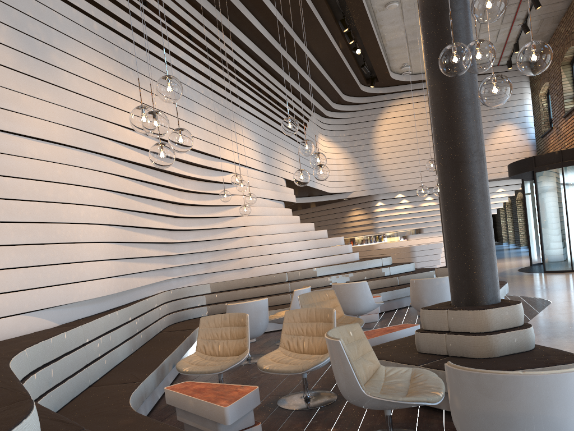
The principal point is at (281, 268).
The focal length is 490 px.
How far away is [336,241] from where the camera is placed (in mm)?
10086

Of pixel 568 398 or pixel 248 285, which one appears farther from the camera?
pixel 248 285

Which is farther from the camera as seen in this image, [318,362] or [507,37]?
[507,37]

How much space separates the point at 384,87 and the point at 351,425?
13.9 m

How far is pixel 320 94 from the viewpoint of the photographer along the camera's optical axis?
13.6 metres

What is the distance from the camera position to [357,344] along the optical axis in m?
3.42

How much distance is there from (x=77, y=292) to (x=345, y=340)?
2.56 meters

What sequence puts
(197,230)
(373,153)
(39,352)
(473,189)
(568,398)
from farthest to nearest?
(373,153), (197,230), (473,189), (39,352), (568,398)

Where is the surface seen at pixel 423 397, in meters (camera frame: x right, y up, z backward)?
(0.81, -0.73, -2.82)

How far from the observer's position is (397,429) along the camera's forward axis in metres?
3.41

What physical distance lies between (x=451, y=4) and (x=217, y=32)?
5591mm

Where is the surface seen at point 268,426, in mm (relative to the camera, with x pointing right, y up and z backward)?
(-96, -1209, -3805)

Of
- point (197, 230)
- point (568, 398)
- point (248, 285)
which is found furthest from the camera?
point (248, 285)

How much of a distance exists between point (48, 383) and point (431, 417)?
2.71 m

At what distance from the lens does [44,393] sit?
3.40 metres

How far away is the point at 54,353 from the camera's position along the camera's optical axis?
3565 millimetres

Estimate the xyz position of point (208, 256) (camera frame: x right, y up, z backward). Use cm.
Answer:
(-121, 21, -823)

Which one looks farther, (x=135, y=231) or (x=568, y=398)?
(x=135, y=231)

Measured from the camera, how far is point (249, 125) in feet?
30.2

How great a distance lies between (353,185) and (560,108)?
602 centimetres

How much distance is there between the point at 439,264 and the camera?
631 inches

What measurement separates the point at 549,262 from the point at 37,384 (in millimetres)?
11566

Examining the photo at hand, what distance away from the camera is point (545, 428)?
1.88 metres
